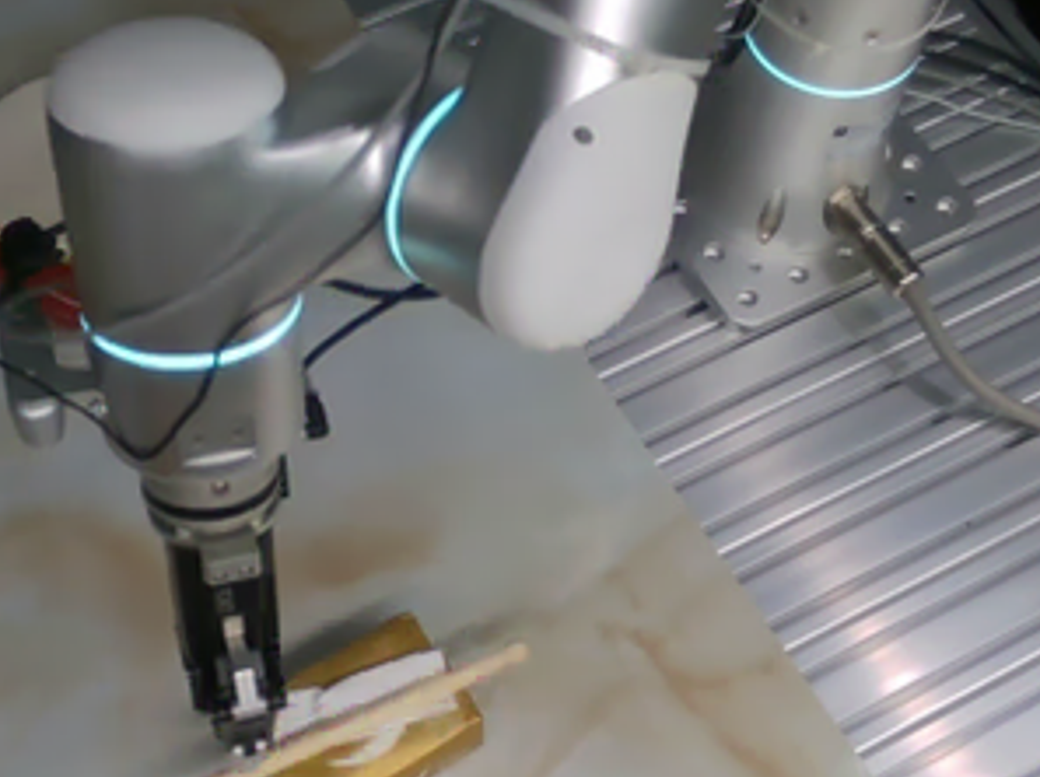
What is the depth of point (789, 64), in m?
1.074
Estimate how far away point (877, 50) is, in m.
1.048
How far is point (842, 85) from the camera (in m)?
1.075
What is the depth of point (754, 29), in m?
1.083
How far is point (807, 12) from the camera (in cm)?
103.1
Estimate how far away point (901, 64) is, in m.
1.084
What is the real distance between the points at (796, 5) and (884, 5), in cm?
5.5
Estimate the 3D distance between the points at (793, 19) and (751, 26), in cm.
4.8
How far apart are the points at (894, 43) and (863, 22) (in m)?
0.037
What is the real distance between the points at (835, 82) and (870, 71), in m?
0.023
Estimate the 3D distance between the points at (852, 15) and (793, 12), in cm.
3.9
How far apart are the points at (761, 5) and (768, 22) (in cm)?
1.2
